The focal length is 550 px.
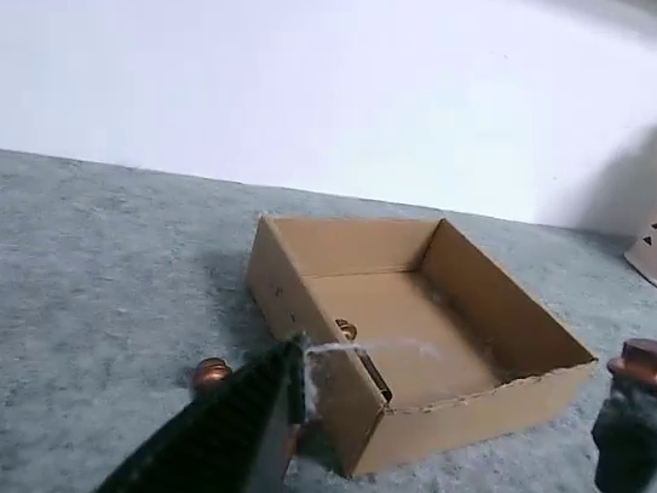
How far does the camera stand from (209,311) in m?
0.331

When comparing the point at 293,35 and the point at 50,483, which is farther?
the point at 293,35

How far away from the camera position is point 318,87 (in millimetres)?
464

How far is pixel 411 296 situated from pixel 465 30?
237 millimetres

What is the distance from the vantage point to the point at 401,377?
32.4 cm

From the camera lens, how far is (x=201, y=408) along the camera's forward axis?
101 millimetres

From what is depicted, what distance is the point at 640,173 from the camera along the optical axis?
2.034 feet

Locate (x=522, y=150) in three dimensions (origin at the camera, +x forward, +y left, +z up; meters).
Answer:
(0.559, -0.198, 0.097)

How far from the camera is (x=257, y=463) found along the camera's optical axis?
3.59 inches

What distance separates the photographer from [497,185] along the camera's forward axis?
57.5 centimetres

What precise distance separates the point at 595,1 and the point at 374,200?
262 millimetres

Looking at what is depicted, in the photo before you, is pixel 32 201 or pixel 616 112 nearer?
pixel 32 201

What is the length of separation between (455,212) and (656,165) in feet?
0.810

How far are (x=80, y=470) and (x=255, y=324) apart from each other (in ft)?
0.429

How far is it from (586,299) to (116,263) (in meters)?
0.389

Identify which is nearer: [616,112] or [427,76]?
[427,76]

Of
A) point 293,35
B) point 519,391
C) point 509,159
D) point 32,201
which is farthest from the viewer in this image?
point 509,159

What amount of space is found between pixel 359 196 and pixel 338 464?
0.317 meters

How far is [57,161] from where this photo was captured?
0.433 meters

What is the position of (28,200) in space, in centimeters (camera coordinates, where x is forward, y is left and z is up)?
(37.9, 20.5, 3.1)

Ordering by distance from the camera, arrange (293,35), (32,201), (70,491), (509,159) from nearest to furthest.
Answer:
(70,491) < (32,201) < (293,35) < (509,159)

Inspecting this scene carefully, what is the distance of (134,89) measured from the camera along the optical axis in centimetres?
42.7

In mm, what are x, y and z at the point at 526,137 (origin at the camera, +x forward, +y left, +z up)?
(550, -200, 109)
